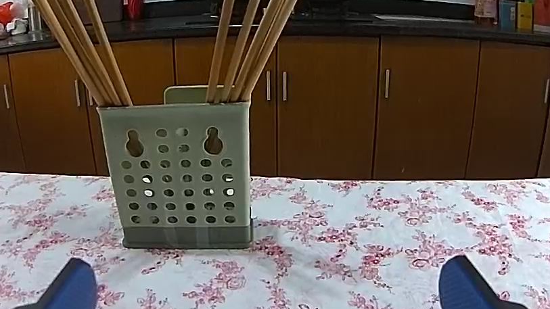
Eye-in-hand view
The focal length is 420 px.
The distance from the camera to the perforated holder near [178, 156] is 13.9 inches.
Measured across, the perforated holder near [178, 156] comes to 5.0 inches.
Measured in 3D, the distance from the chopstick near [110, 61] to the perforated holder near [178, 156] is 3.9 inches.
